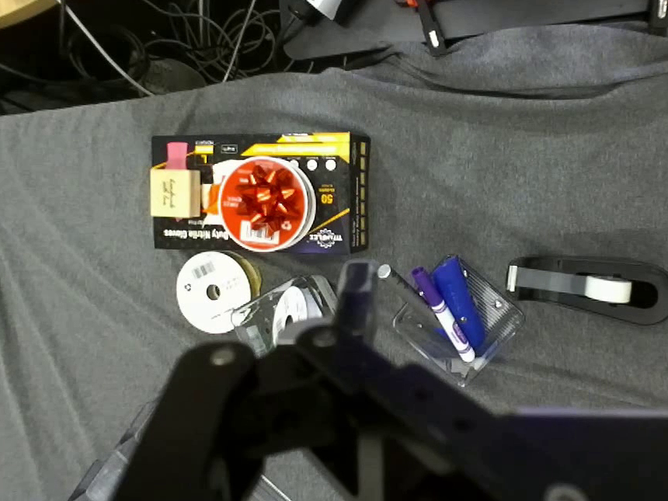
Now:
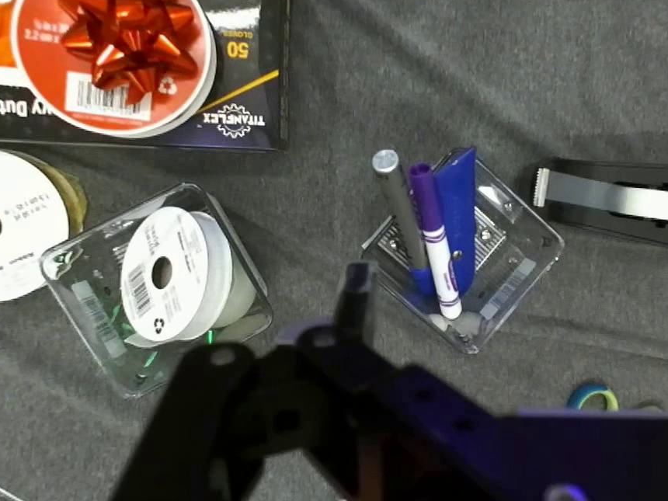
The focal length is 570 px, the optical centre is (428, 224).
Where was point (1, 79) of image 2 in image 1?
[217, 221]
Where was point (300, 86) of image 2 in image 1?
[375, 208]
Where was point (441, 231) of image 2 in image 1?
[442, 306]
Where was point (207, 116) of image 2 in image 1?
[311, 236]
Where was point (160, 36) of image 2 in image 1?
[278, 204]
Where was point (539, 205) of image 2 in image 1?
[511, 290]
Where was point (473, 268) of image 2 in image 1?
[482, 328]
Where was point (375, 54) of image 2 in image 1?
[420, 185]
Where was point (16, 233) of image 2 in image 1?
[226, 296]
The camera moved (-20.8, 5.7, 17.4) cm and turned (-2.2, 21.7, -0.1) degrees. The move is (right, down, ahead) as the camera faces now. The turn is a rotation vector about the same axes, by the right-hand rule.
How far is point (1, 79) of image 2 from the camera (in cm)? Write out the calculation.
Match in image 1: (217, 221)
Lens distortion: small
With the camera's turn undone = (217, 221) rotated by (2.2, -21.7, 0.1) degrees = (-86, 194)
Disparity in y = 194 - 79 = 115 px
Pixels from centre = 194 - 224 = -30 px
Depth = (focal length * move down - pixels from centre * move ahead) / disparity = (570 * 5.7 - (-30) * 17.4) / 115 = (3249 - (-522)) / 115 = 3771 / 115 = 32.8 cm
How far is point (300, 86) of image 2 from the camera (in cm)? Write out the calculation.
Match in image 1: (375, 208)
Lens distortion: small
With the camera's turn undone = (375, 208) rotated by (2.2, -21.7, 0.1) degrees = (137, 182)
Disparity in x = 137 - 300 = -163 px
Pixels from centre = 137 - 428 = -291 px
Depth = (focal length * move right - pixels from centre * move ahead) / disparity = (570 * (-20.8) - (-291) * 17.4) / (-163) = (-11856 - (-5063.4)) / (-163) = -6792.6 / (-163) = 41.7 cm
